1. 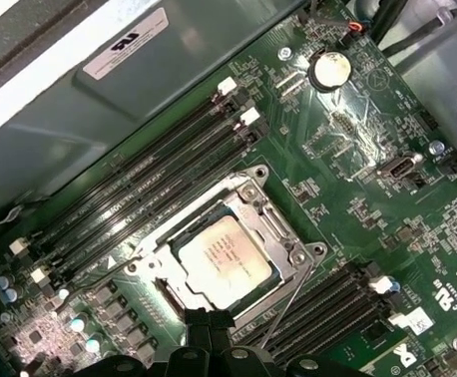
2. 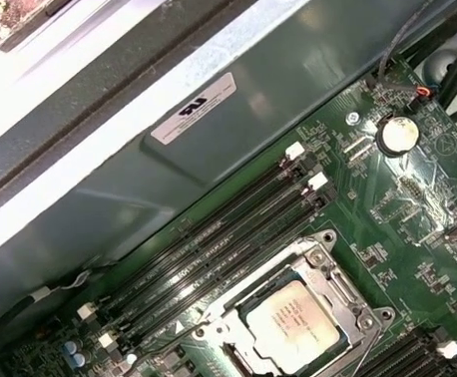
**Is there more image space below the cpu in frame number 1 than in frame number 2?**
yes

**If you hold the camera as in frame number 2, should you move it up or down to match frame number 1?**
down

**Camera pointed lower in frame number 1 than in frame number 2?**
yes

